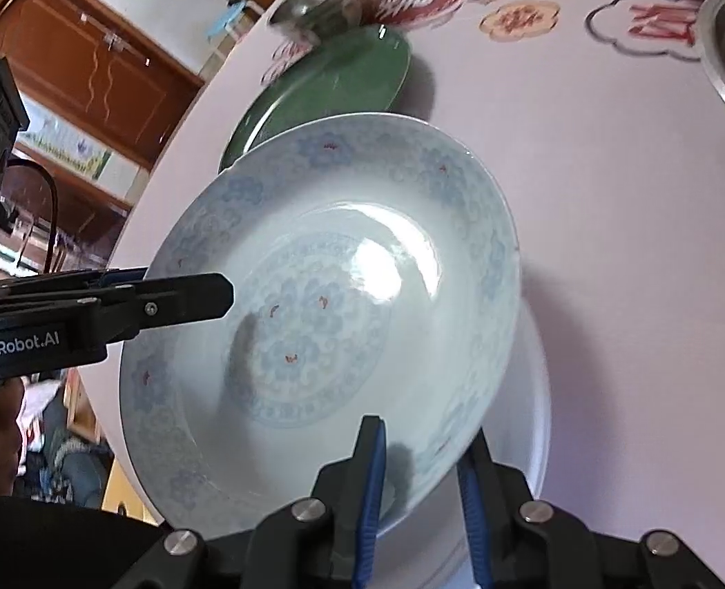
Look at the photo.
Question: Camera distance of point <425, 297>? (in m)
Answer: ~0.143m

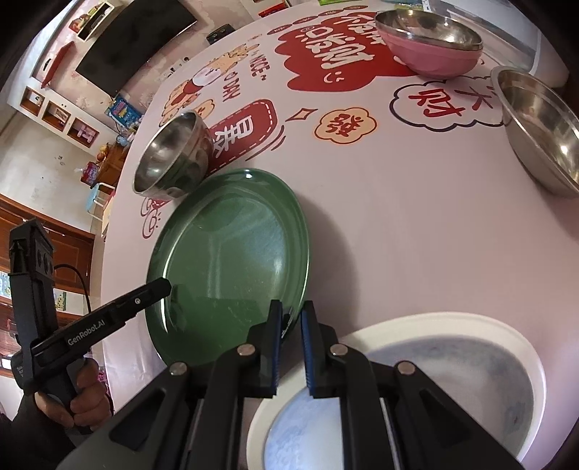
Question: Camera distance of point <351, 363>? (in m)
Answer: ~0.068m

